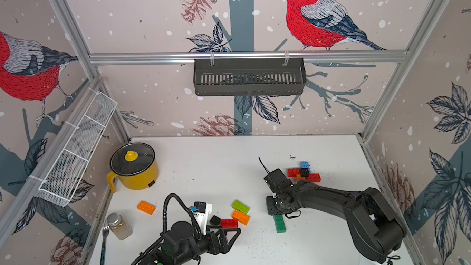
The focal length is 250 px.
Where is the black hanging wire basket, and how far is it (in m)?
(217, 77), 1.078 m
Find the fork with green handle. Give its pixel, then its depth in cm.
(105, 230), 92.5 cm
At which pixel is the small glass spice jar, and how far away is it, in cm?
(119, 226), 85.3 cm
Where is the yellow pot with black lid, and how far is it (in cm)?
(134, 165), 98.6 cm
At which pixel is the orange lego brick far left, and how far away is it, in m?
(150, 209), 0.968 m
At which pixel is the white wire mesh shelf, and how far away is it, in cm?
(60, 177), 81.1 cm
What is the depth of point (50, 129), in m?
0.768
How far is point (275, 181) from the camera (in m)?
0.786
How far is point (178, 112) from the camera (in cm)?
117.1
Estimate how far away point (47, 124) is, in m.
0.781
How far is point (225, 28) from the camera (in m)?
0.896
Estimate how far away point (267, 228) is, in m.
0.928
